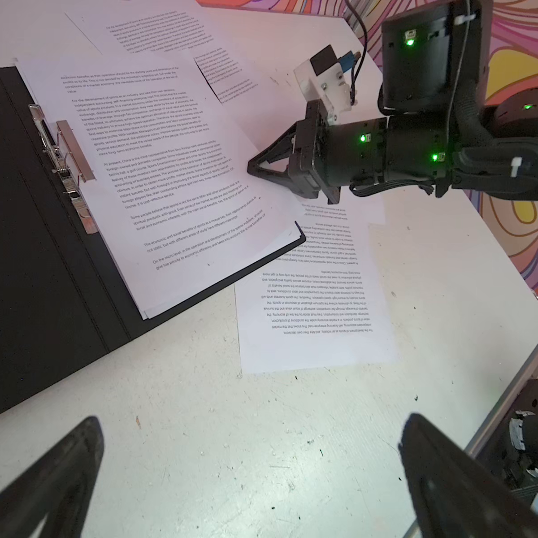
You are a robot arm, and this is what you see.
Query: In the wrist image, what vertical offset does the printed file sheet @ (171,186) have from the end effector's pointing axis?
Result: Up by 0.8 centimeters
